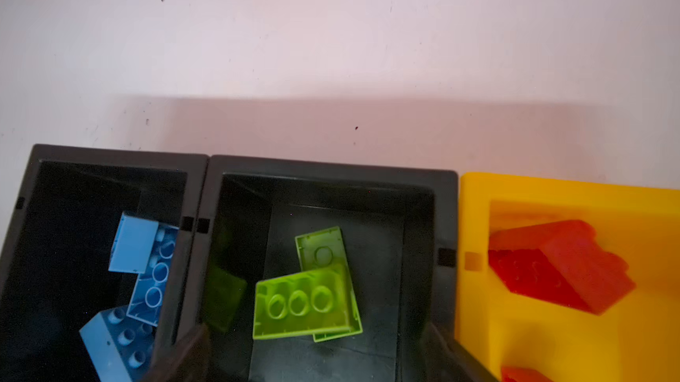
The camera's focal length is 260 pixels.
<question>Which side should I shove the yellow container at (625, 358) from, left or right, so it slides out of the frame across the closer side edge?</question>
<answer>left</answer>
<question>Which sideways direction, right or left, would bring the gripper nearer to the blue brick at (116, 337) as the camera sees it?</question>
<answer>left</answer>
<question>If a marble started at the blue brick at (116, 337) and rolled straight toward the left edge of the photo, would it cross the photo's centre line?</question>
<answer>no</answer>
